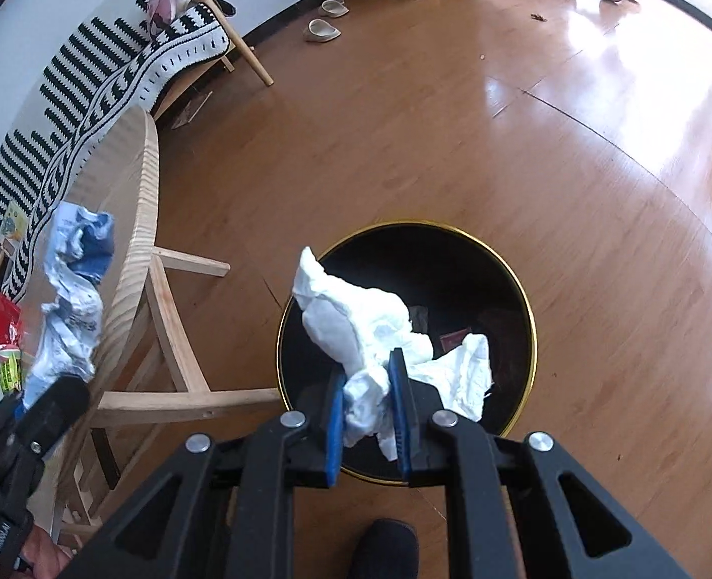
Operator: Is the point at column 374, row 403 nearer the camera than the black gold-rimmed bin @ column 409, row 277 is? Yes or no? Don't guess: give None if it isn't shown.
Robot: yes
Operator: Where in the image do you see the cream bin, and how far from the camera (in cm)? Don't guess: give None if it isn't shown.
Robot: None
